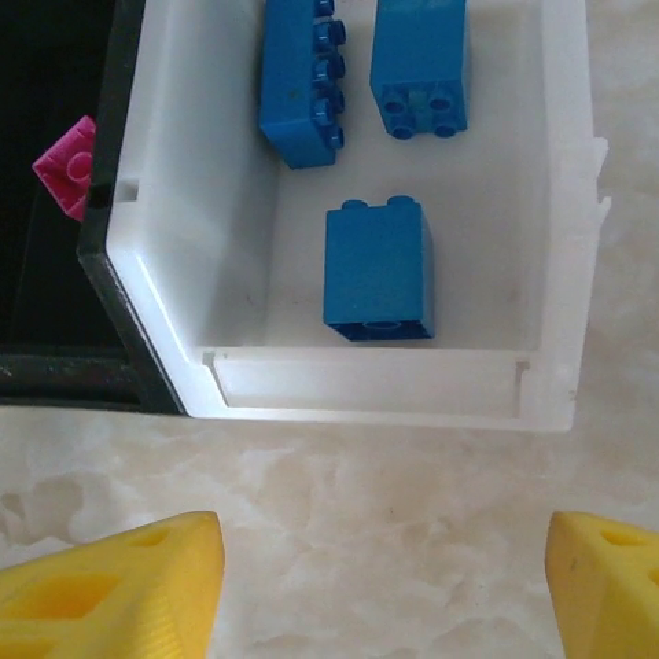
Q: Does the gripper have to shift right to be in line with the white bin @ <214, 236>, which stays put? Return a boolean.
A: false
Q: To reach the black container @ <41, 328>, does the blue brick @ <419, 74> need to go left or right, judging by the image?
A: left
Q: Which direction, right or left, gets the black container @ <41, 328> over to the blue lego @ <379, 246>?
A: right
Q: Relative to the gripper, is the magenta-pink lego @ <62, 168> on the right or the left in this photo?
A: left
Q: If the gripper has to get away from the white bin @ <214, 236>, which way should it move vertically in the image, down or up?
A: down
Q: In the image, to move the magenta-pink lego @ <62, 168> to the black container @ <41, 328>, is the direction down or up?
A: down
